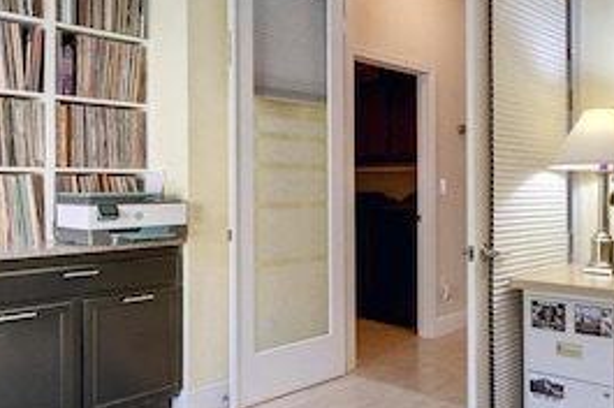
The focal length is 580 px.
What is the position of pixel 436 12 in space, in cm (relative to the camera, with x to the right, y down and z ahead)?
(107, -155, 453)

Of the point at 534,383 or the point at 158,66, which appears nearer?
the point at 534,383

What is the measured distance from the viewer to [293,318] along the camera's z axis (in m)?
3.39

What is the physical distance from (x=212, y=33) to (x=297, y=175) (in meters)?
0.89

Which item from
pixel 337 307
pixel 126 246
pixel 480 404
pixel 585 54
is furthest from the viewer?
pixel 337 307

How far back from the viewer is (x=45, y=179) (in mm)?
3102

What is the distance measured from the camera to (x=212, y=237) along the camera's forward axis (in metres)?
3.22

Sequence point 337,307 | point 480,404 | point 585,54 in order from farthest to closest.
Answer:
point 337,307, point 585,54, point 480,404

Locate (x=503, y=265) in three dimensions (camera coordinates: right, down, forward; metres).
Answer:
(0.76, 0.23, 2.13)

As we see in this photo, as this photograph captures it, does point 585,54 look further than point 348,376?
No

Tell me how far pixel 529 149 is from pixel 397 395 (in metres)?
1.66

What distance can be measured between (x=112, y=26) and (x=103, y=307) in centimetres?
143

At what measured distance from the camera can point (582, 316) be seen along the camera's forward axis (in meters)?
1.95

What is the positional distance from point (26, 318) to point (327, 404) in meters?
1.45

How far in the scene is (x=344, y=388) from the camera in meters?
3.40

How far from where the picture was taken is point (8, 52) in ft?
9.84

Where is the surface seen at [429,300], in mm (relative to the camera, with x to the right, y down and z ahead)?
(993, 746, 4473)

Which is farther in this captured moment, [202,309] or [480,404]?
[202,309]

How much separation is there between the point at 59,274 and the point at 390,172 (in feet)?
10.0

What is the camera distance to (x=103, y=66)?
3234 millimetres

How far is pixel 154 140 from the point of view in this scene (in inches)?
132

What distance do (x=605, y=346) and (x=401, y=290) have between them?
2.93m

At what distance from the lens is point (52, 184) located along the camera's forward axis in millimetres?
3104
